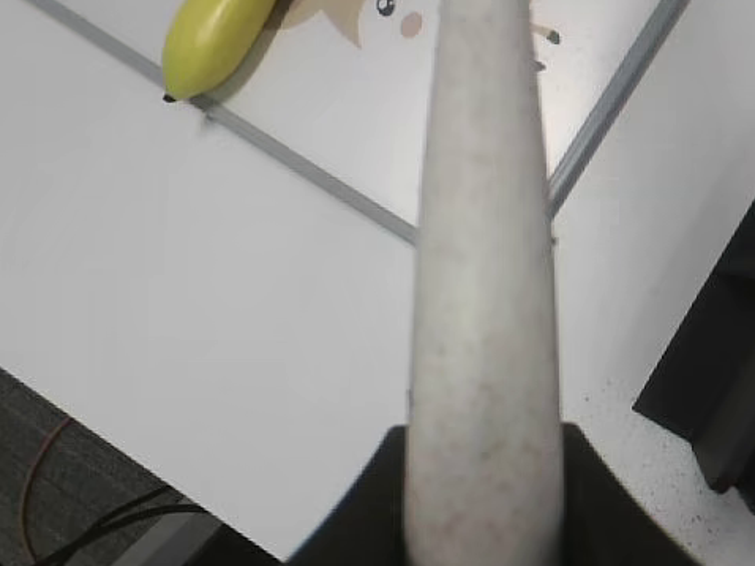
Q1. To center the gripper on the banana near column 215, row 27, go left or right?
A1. I'm going with left.

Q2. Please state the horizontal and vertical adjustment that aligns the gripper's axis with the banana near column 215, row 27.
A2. It's 125 millimetres left and 46 millimetres up in the gripper's frame.

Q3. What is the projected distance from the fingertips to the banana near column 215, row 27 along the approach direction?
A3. About 306 millimetres along the axis.

